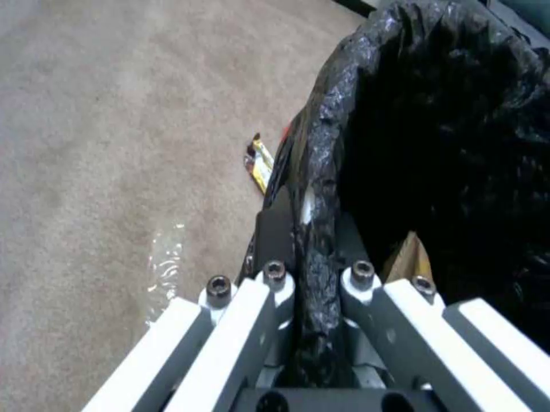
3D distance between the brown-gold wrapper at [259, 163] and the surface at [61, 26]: 46.5cm
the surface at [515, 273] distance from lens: 20.5cm
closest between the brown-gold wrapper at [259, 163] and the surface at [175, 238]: the surface at [175, 238]
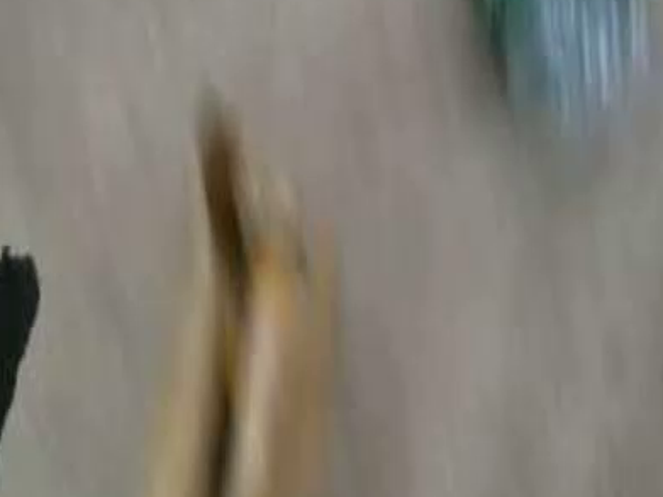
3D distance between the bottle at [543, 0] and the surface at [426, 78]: 5.2cm
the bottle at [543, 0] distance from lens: 32.2cm
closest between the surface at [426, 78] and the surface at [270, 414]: the surface at [270, 414]
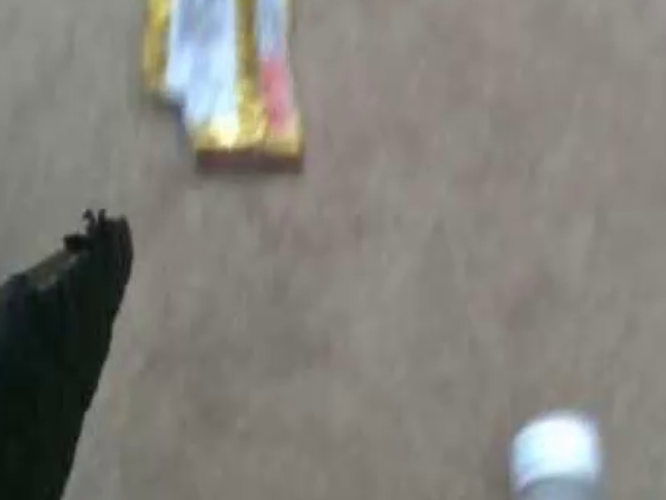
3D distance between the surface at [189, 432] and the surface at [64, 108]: 14.4cm
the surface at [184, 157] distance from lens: 36.1cm
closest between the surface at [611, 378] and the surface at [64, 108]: the surface at [611, 378]
